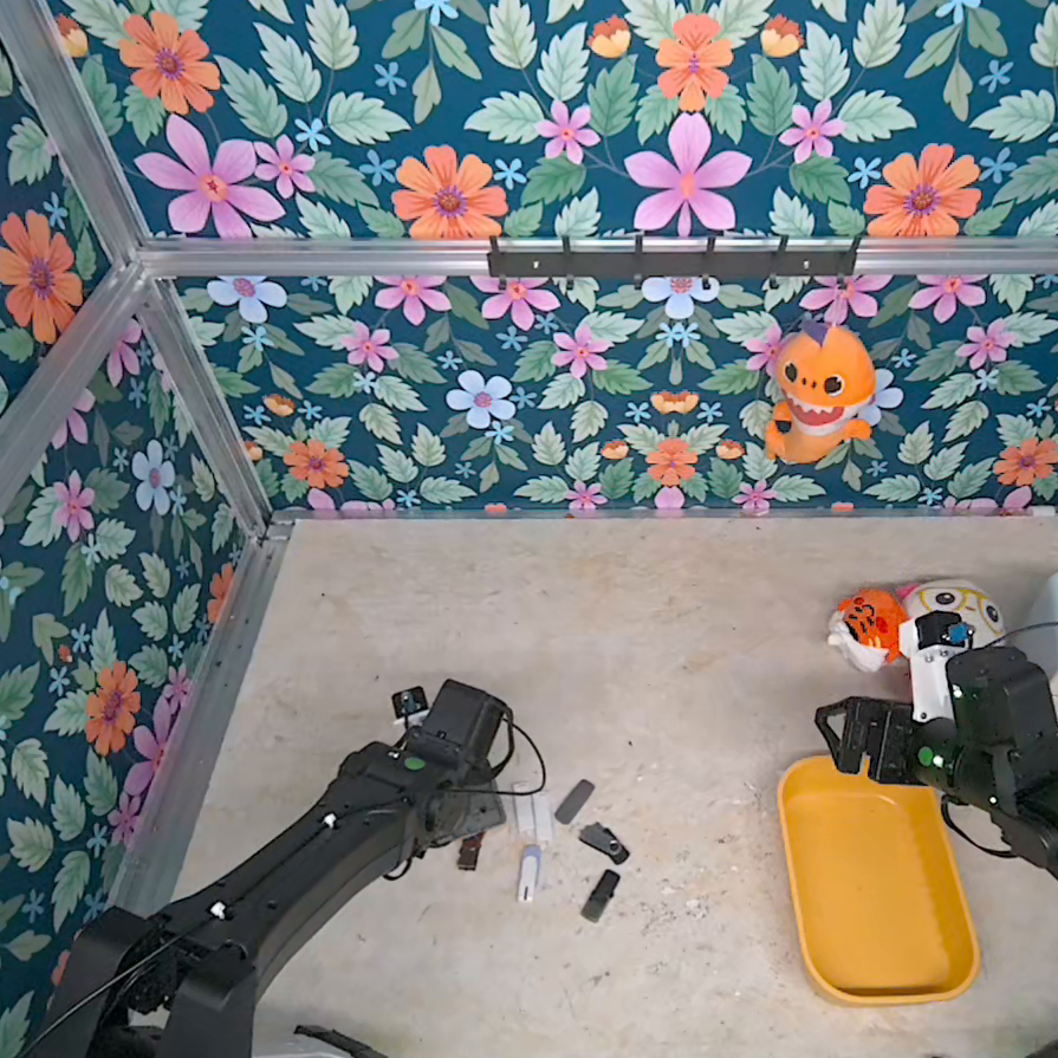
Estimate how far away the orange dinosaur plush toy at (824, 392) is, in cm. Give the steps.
True span ~ 10.9 cm
Opposite edges: (775, 388), (872, 395)
Span in pixels = sqrt((872 - 775)**2 + (395 - 388)**2) = 97 px
Focal length ~ 870 px
Depth = focal length * true span / span in pixels = 870 * 10.9 / 97 = 97.8 cm
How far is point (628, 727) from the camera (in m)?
1.015
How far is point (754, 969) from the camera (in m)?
0.848
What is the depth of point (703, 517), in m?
1.266
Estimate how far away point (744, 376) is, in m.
1.099
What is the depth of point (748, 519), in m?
1.237
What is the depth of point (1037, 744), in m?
0.602
